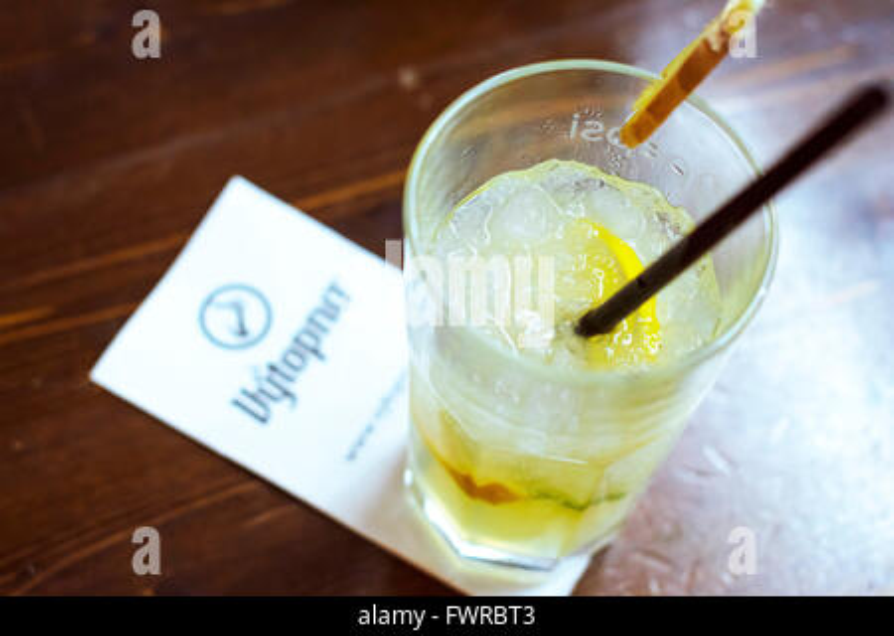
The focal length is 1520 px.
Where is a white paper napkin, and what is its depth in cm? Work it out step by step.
Location: (291, 372)
Edges: (183, 249), (493, 591)
Apparent size = sqrt((493 - 183)**2 + (591 - 249)**2) = 462 px
True size ~ 13.9 cm
Distance = focal length * true size / apparent size = 1520 * 13.9 / 462 = 45.7 cm
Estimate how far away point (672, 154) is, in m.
0.389
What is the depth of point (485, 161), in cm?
39.9
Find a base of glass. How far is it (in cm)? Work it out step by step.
Location: (481, 549)
Edges: (410, 499), (595, 553)
Apparent size = sqrt((595 - 410)**2 + (553 - 499)**2) = 193 px
True size ~ 5.6 cm
Distance = focal length * true size / apparent size = 1520 * 5.6 / 193 = 44.1 cm
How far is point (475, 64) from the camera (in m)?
0.509
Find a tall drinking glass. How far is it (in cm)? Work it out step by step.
Location: (527, 394)
Edges: (507, 565), (610, 64)
Apparent size = sqrt((610 - 507)**2 + (565 - 64)**2) = 511 px
True size ~ 12.9 cm
Distance = focal length * true size / apparent size = 1520 * 12.9 / 511 = 38.4 cm
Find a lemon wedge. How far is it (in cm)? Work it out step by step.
Location: (600, 285)
Edges: (585, 219), (634, 362)
Apparent size = sqrt((634 - 585)**2 + (362 - 219)**2) = 151 px
True size ~ 3.8 cm
Distance = focal length * true size / apparent size = 1520 * 3.8 / 151 = 38.3 cm
